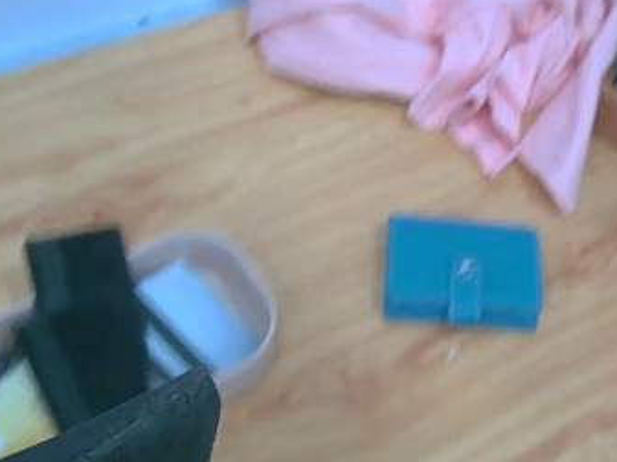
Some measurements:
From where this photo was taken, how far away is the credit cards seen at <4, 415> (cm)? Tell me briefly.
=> Estimated at 45.4 cm.
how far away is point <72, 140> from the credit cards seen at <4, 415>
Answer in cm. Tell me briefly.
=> Roughly 21.9 cm.
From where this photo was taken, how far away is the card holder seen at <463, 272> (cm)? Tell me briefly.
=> Approximately 51.4 cm.
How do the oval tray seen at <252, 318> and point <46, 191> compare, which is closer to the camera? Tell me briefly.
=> The oval tray seen at <252, 318>.
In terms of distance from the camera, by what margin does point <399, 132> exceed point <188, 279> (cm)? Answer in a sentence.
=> Depth difference is 9.9 cm.
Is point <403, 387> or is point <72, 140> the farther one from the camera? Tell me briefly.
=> Farther: point <72, 140>
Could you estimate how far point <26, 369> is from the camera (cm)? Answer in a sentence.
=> I'd say 46.6 cm.
